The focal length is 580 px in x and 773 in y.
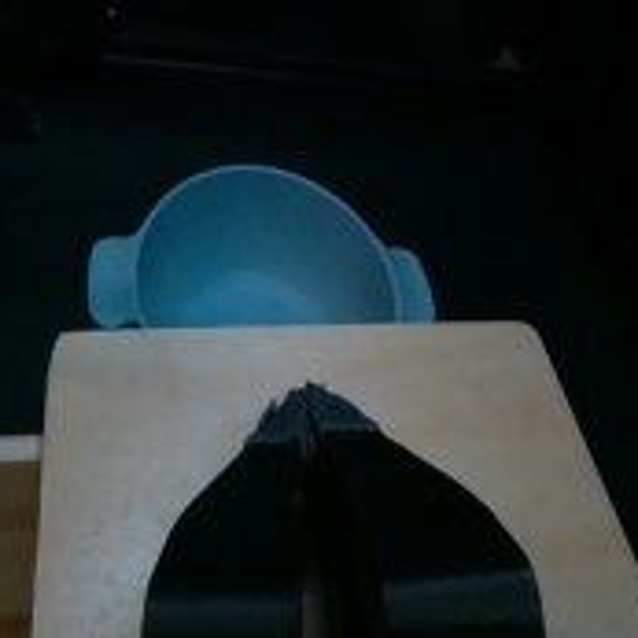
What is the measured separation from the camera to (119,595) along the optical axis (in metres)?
0.090

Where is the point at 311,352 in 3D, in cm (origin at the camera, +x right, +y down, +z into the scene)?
(-0.2, 0.5, 11.9)

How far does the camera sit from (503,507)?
0.357ft

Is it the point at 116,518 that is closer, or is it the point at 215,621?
the point at 215,621

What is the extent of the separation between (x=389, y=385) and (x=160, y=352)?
4.6 cm

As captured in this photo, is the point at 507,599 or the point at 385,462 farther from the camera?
the point at 385,462

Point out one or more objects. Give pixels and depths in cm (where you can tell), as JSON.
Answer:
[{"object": "wooden box", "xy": [138, 510], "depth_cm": 9.7}, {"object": "blue-grey bowl", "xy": [248, 252]}]

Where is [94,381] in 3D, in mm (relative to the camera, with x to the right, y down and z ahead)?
(-43, 9, 107)

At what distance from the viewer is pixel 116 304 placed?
0.166 meters

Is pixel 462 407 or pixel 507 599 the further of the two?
pixel 462 407

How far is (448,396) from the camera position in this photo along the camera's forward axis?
11.9 centimetres

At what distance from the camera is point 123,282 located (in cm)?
17.0

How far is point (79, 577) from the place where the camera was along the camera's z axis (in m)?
0.090

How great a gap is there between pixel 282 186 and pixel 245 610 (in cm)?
16.0

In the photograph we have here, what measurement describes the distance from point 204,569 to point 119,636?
2.4 centimetres

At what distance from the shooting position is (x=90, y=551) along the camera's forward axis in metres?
0.092

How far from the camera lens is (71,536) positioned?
0.092 meters
